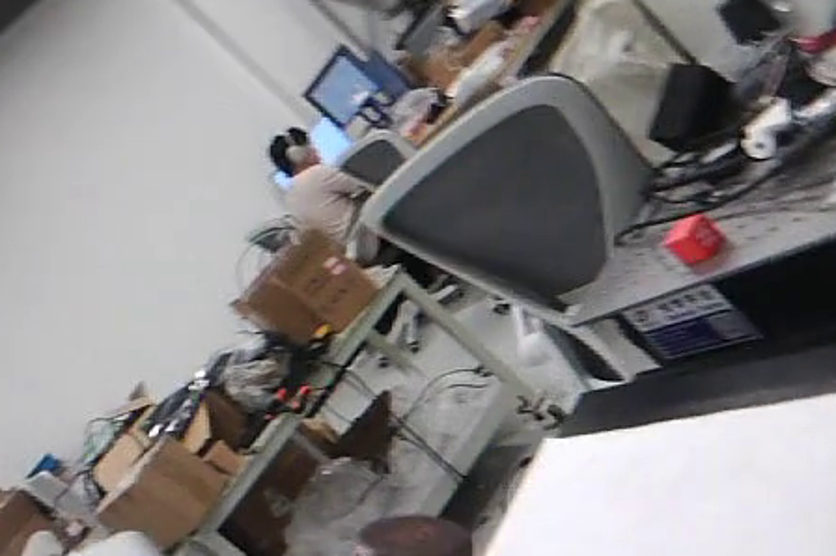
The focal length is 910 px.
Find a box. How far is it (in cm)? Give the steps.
Location: (312, 288)
Endpoints: (273, 329), (345, 258)
Apparent size = √((345 − 273)² + (329 − 258)²) = 101 px
True size ≈ 28.7 cm
Depth = focal length × true size ÷ apparent size = 910 × 28.7 ÷ 101 = 258.6 cm
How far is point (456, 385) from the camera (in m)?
2.845
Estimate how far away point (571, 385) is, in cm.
161.6
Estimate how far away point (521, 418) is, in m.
2.666
